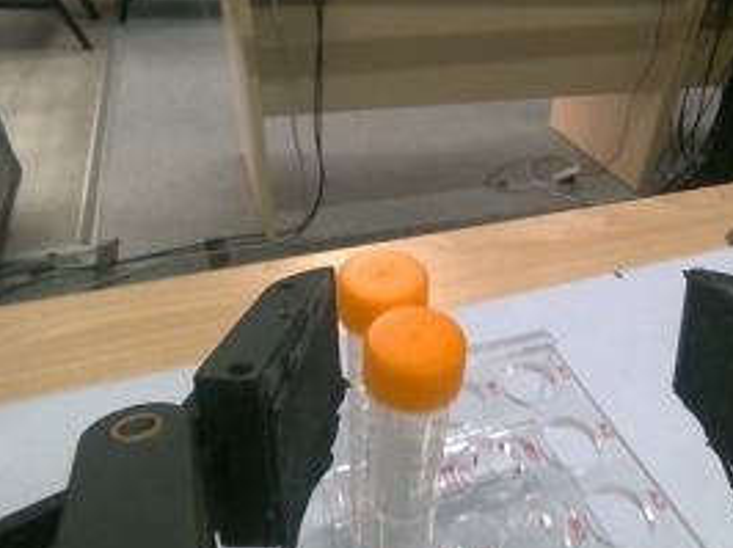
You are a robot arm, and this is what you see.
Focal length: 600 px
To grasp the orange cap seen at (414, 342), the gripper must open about 19 millimeters.
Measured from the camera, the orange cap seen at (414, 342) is 117 millimeters away.
